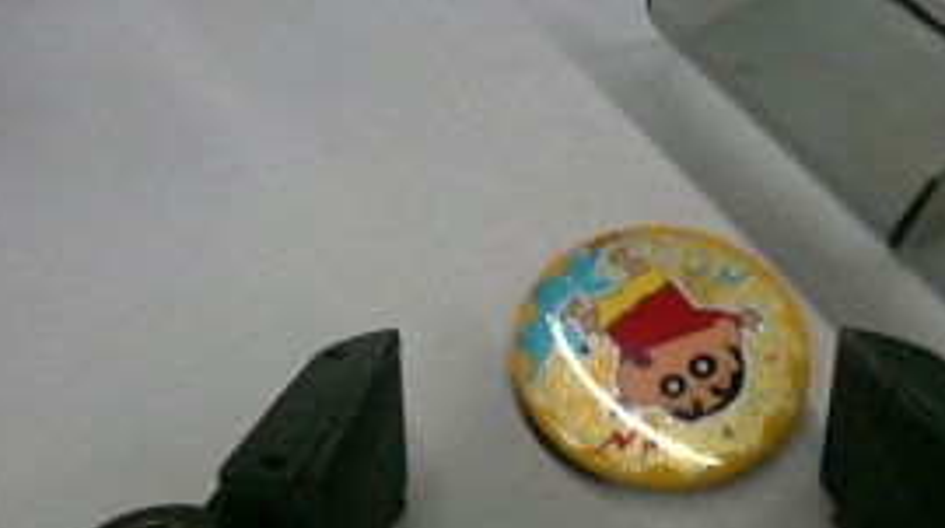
Q1. Find the true width of the round badge.
A1. 4.2 cm

